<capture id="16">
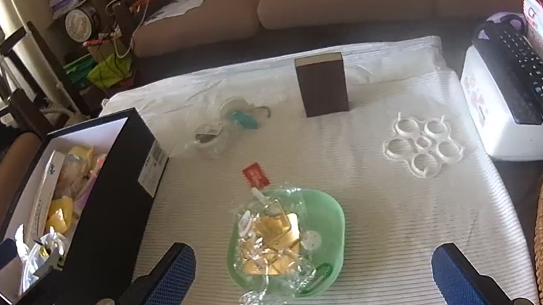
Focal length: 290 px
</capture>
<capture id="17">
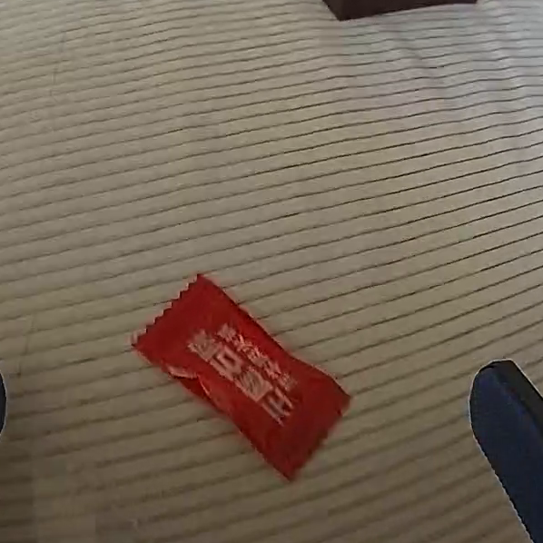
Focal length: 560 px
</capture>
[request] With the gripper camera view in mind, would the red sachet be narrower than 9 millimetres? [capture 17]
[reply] No.
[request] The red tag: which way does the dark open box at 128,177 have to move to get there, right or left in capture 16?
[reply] Right.
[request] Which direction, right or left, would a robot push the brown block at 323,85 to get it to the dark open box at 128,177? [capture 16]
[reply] Left.
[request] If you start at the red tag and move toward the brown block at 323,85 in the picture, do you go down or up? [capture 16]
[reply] Up.
